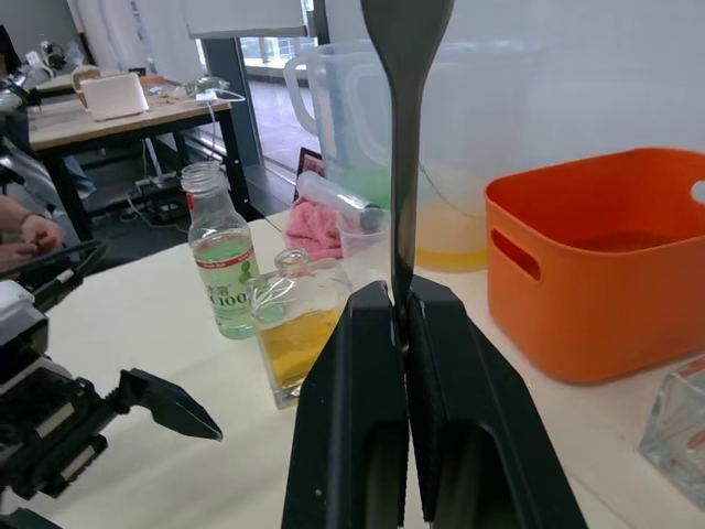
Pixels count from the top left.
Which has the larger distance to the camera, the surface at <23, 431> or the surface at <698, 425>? The surface at <698, 425>.
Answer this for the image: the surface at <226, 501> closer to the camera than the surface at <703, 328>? Yes.
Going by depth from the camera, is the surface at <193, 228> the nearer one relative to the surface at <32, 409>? No.
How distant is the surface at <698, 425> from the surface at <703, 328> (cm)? 16.4 centimeters.
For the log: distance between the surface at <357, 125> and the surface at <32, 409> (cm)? 48.8 centimeters.
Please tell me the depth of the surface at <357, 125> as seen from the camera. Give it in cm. 60.1 centimeters.
